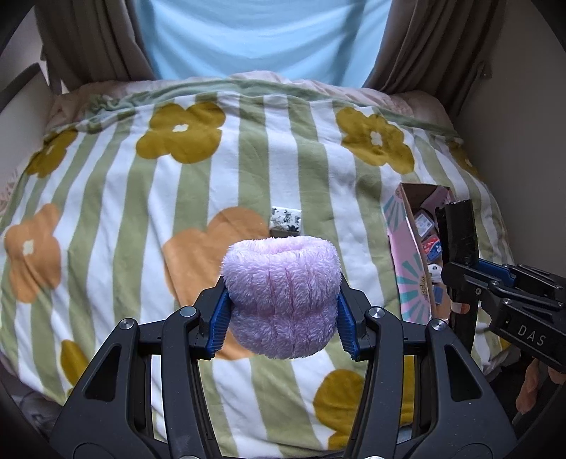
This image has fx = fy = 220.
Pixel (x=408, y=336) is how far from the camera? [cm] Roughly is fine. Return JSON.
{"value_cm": 6}
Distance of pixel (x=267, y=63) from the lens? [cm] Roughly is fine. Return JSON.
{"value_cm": 84}
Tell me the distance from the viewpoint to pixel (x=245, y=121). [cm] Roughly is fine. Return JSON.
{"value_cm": 57}
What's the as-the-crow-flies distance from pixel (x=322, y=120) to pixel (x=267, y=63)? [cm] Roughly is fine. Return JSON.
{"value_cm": 53}
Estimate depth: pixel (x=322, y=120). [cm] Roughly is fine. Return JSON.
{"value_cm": 61}
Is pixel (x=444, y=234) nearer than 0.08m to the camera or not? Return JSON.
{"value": false}
